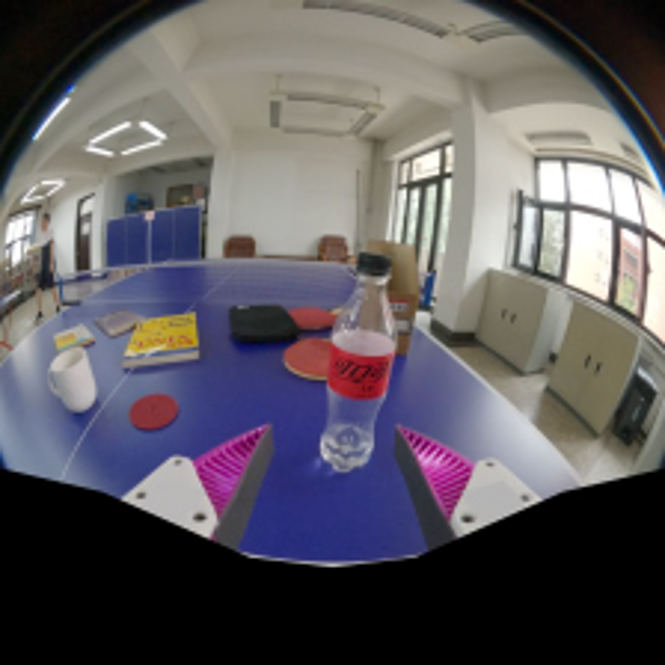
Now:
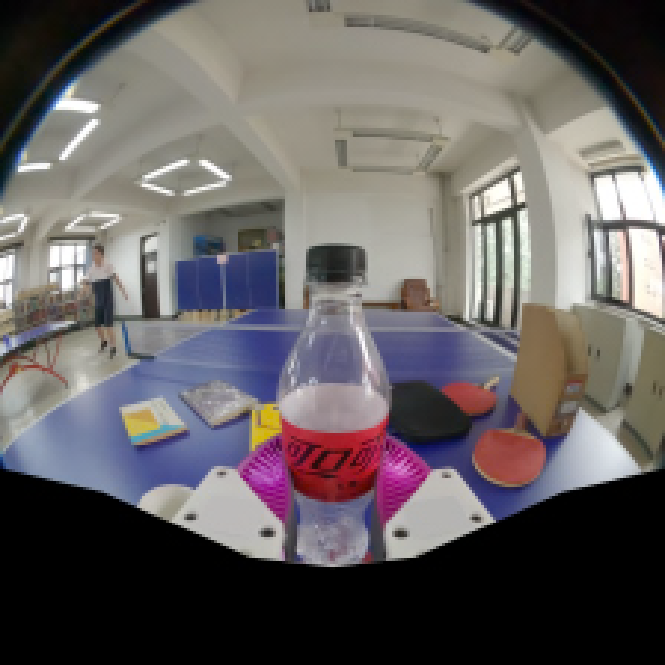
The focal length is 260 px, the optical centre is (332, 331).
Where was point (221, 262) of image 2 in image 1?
[149, 219]
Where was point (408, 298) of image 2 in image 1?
[325, 254]
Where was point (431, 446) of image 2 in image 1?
[256, 345]
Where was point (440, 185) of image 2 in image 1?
[372, 149]
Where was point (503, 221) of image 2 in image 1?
[428, 187]
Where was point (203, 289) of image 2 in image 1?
[130, 246]
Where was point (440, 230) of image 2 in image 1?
[365, 191]
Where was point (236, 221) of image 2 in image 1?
[166, 177]
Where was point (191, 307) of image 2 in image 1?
[119, 264]
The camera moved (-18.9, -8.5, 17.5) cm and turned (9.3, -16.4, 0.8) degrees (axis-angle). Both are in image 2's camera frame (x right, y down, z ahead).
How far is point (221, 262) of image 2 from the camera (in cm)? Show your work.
In image 1: (149, 219)
Lens distortion: too large to triangulate
Depth by eye ≈ 585.7 cm
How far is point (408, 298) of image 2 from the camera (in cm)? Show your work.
In image 1: (325, 254)
Lens distortion: small
With the camera's turn undone = (325, 254) rotated by (-9.3, 16.4, -0.8) degrees = (399, 296)
Parallax in x = 399 - 408 = -9 px, too small to triangulate
Depth by eye ≈ 558.5 cm
